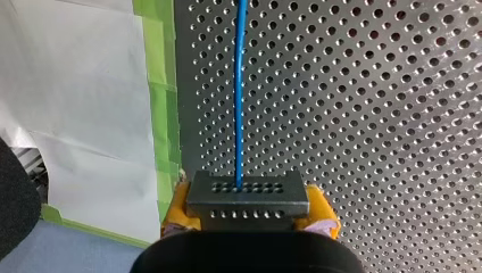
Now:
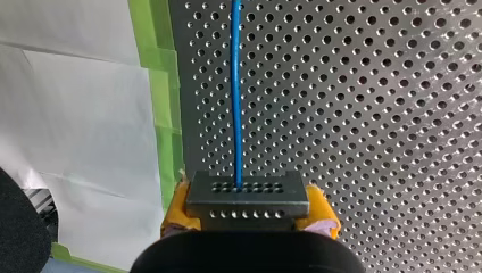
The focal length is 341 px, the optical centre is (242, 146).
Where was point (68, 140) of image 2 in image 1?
[57, 96]
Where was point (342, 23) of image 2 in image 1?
out of view
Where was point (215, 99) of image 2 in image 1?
[213, 53]
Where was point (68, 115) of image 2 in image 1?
[57, 68]
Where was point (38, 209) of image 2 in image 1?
[27, 169]
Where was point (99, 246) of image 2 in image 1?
[90, 208]
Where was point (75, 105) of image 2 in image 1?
[64, 57]
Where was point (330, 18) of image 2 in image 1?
out of view
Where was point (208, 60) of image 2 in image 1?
[207, 8]
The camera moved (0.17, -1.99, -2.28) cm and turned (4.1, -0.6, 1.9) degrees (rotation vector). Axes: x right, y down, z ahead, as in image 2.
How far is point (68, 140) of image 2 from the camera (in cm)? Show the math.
Match in image 1: (57, 96)
Lens distortion: small
With the camera's turn undone = (57, 96) rotated by (-4.1, 0.6, -1.9) degrees = (62, 127)
Parallax in y = 127 - 140 = -13 px
Pixels from centre = 127 - 146 = -19 px
Depth = (focal length * move down - pixels from centre * move ahead) / parallax = (341 * (-1.99) - (-19) * (-2.28)) / (-13) = (-678.59 - 43.32) / (-13) = -721.91 / (-13) = 55.5 cm
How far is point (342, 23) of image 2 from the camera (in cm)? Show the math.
Match in image 1: out of view, so can't triangulate
Estimated depth: about 33.9 cm
